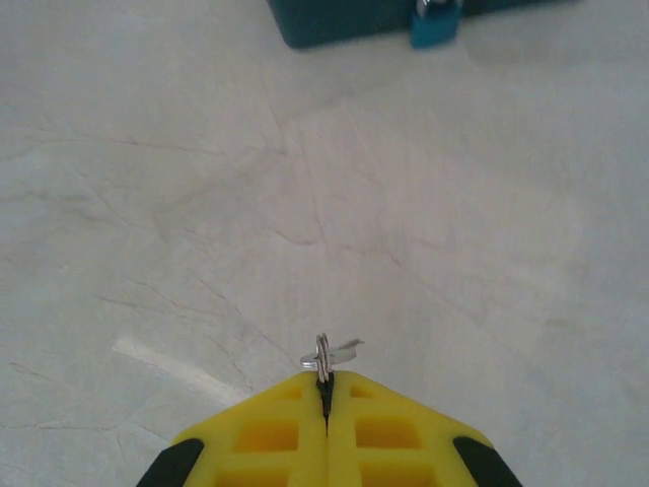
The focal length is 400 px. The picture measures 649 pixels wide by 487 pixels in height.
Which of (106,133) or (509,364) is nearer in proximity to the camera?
(509,364)

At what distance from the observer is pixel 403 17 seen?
8.11 inches

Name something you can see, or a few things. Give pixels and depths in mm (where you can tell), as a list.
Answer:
- small blue padlock (436, 22): 197 mm
- tiny silvery metal key (325, 357)

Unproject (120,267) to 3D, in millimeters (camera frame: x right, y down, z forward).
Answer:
(-124, 14, 246)

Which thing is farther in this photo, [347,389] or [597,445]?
[597,445]

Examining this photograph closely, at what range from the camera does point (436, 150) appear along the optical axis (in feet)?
0.719

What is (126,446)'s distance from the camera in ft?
0.797

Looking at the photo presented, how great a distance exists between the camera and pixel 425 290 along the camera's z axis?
218 millimetres

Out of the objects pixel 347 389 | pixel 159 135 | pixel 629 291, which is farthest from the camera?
pixel 159 135

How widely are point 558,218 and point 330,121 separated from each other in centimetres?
13.4

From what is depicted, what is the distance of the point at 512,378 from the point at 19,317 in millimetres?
302

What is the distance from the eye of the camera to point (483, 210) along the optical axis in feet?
0.704

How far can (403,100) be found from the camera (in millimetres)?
222

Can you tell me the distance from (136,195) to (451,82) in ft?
0.648

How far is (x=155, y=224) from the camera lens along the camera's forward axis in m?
0.243

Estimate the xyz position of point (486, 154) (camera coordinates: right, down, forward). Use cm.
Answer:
(9.0, -4.9, 21.5)

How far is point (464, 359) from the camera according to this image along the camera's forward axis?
0.214m
